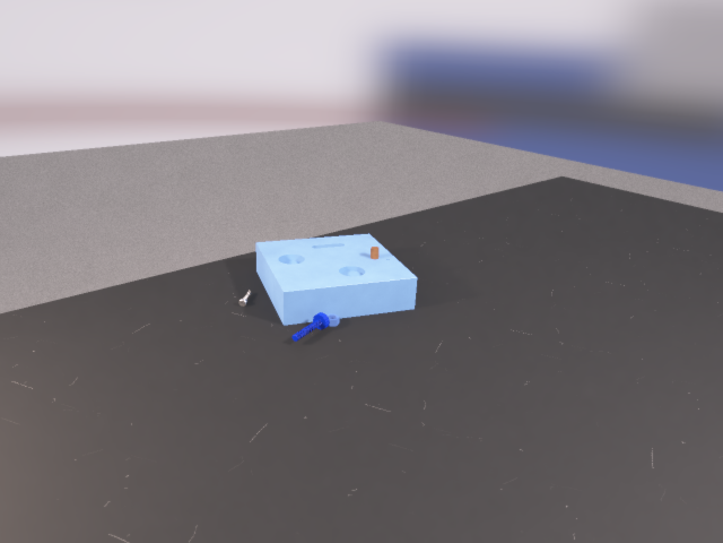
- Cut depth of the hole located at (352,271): 0.7 centimetres
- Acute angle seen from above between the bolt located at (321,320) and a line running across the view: 59 deg
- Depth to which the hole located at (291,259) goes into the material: 0.9 centimetres
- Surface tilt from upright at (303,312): 0 deg
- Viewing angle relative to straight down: 67 deg
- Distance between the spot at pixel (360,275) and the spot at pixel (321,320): 9.5 centimetres
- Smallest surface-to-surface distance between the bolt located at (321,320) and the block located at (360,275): 0.8 centimetres
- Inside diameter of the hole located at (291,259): 3.5 centimetres
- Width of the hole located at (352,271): 3.3 centimetres
